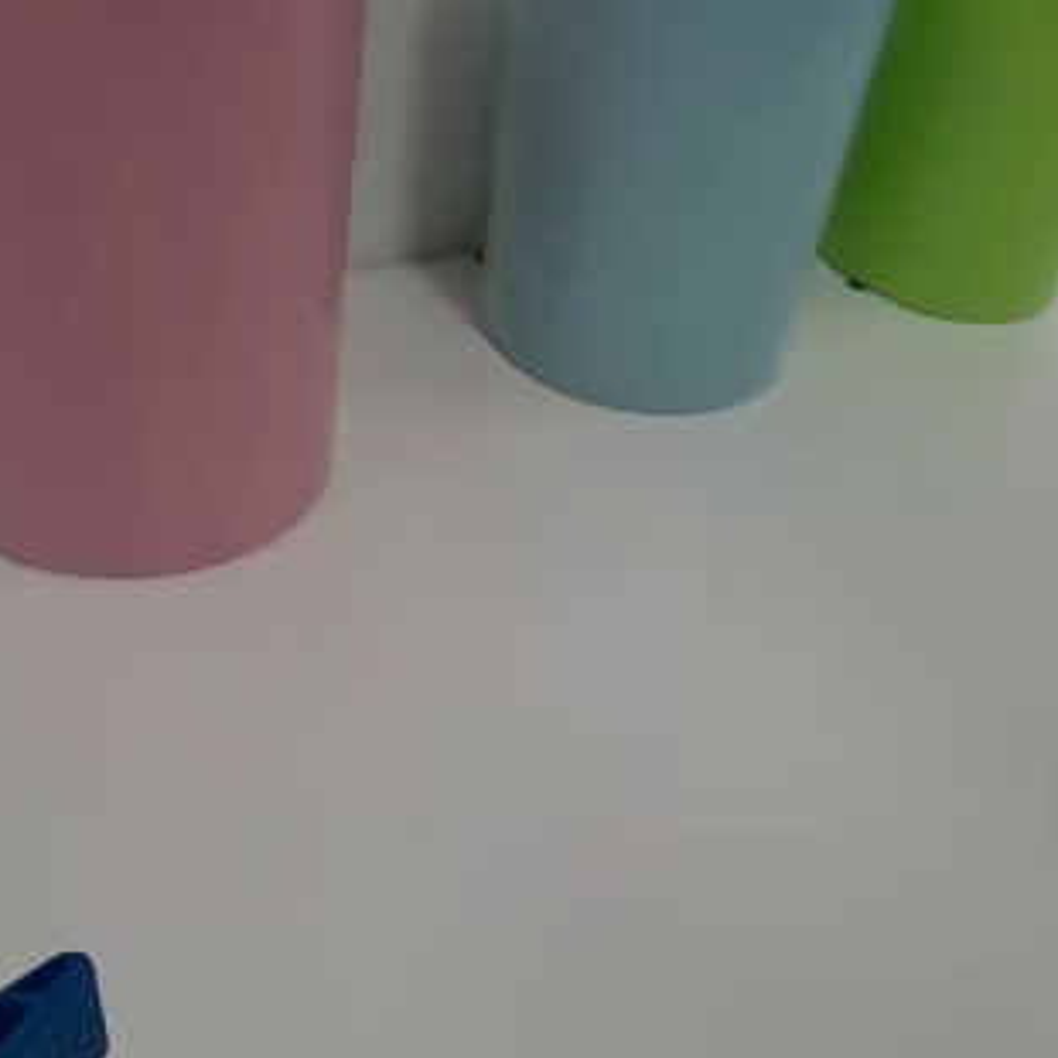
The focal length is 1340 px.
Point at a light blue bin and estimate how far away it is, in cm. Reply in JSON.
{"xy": [691, 56], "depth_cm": 49.9}
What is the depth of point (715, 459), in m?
0.590
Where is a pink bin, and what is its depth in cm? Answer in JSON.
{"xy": [104, 100], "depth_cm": 35.7}
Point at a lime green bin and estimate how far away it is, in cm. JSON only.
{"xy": [1025, 32], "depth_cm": 63.4}
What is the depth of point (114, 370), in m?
0.414
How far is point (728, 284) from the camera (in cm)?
57.1
